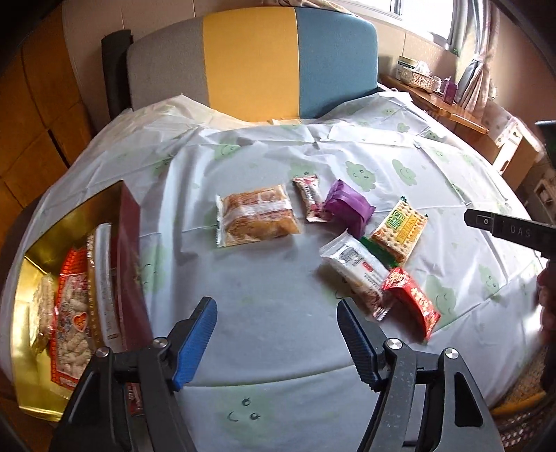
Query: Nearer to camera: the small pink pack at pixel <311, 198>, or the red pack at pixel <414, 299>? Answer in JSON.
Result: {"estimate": "red pack"}
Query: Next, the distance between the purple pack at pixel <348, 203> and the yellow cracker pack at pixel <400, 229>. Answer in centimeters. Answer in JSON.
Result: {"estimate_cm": 7.2}
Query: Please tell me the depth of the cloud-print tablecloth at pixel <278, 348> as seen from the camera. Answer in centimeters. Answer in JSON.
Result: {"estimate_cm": 16.5}
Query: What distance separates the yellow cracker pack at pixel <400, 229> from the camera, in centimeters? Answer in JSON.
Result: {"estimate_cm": 21.9}
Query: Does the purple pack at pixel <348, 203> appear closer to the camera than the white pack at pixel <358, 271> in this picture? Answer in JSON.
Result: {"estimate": false}
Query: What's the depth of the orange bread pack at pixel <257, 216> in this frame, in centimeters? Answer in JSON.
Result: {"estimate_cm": 21.8}
